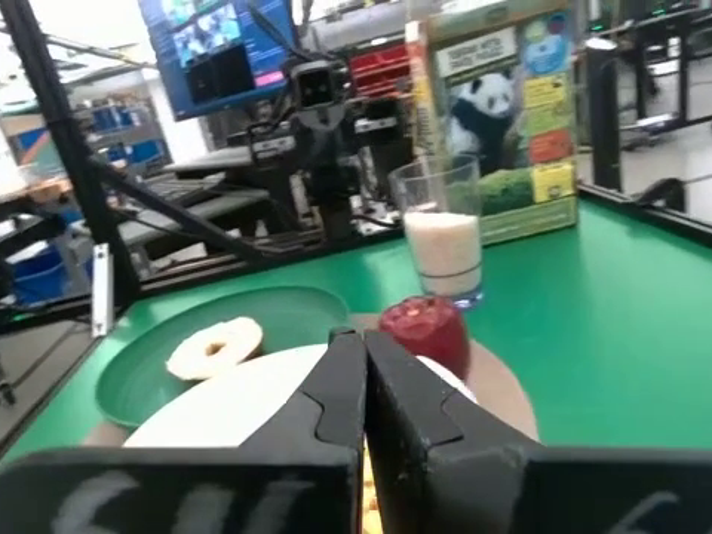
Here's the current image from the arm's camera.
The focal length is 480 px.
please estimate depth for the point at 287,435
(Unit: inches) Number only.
2.4
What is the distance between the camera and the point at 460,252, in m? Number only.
0.476
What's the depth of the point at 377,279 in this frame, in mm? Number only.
643
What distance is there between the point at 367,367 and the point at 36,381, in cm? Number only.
64.4
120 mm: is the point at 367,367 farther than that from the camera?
No.
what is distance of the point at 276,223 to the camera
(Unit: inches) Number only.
45.8
